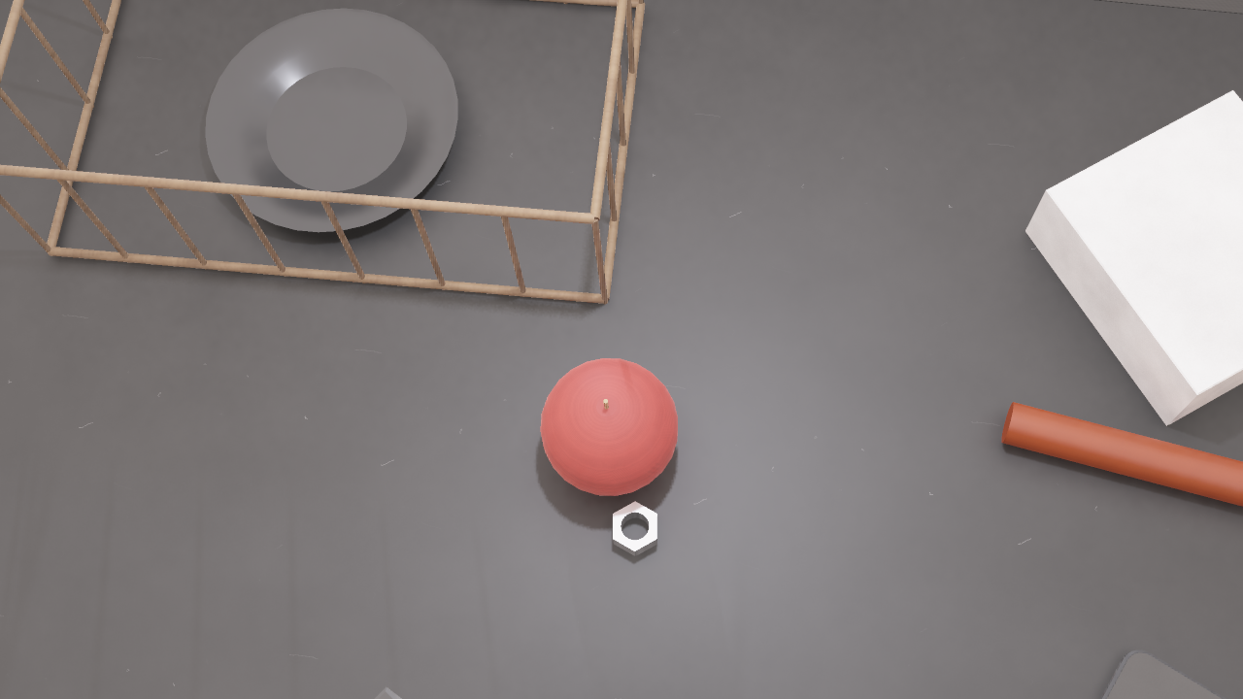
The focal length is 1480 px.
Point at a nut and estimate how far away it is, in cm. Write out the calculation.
Pixel: (630, 514)
Edge pixels: (635, 502), (635, 555)
Apparent size = 555 − 502 = 53 px
True size ≈ 3.1 cm
Depth = focal length × true size ÷ apparent size = 1480 × 3.1 ÷ 53 = 86.6 cm
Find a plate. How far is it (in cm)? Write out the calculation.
Pixel: (332, 116)
Edge pixels: (214, 89), (458, 110)
Apparent size = √((458 − 214)² + (110 − 89)²) = 245 px
True size ≈ 16.1 cm
Depth = focal length × true size ÷ apparent size = 1480 × 16.1 ÷ 245 = 97.3 cm
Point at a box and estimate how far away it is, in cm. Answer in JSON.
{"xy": [1159, 254], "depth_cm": 85.8}
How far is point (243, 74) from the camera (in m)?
0.973
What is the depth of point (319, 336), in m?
0.922
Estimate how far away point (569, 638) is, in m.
0.850
